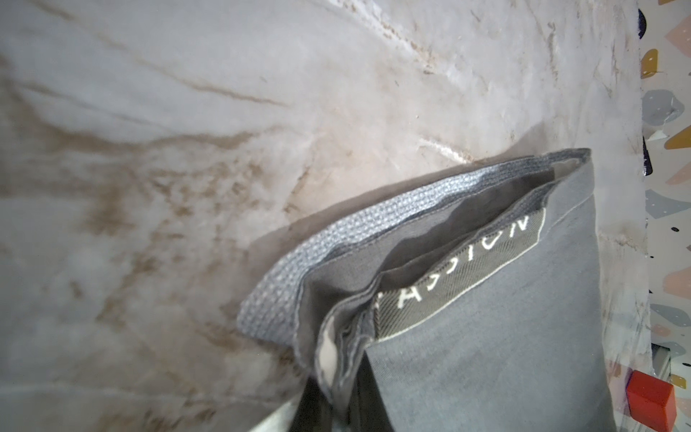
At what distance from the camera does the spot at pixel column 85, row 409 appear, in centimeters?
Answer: 6.2
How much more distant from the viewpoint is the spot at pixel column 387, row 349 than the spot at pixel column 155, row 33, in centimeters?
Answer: 4.3
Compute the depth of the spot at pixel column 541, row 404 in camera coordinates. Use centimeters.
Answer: 17.6
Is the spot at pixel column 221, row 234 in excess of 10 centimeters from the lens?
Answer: No
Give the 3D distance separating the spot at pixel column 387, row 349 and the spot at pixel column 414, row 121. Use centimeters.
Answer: 9.4
